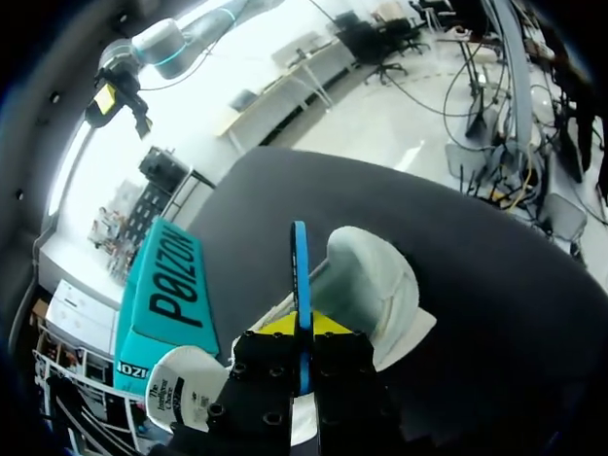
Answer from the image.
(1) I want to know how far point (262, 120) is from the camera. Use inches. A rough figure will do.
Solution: Close to 110 inches.
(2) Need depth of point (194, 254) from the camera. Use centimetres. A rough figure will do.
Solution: Its depth is about 49 centimetres.
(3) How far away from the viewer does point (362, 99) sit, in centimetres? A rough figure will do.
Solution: I'd estimate 212 centimetres.
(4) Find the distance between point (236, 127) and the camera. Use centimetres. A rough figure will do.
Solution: I'd estimate 265 centimetres.
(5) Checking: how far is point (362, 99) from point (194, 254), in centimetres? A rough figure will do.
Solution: ~254 centimetres
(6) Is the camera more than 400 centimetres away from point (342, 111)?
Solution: No.
